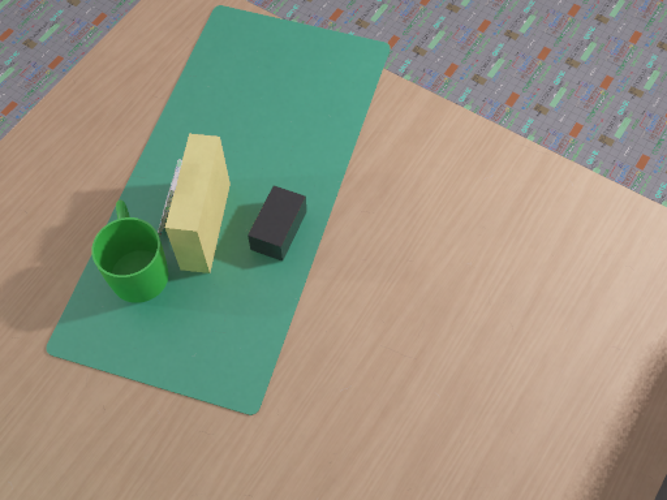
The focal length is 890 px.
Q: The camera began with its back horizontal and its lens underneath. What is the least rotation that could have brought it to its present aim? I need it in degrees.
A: 28
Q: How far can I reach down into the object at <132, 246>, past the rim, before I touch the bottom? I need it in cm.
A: 6.8
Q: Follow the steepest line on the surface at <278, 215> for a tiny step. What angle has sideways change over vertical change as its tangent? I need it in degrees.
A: 90
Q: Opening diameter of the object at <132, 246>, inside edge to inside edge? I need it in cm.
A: 7.1
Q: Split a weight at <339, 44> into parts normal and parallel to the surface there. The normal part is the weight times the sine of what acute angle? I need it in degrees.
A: 90
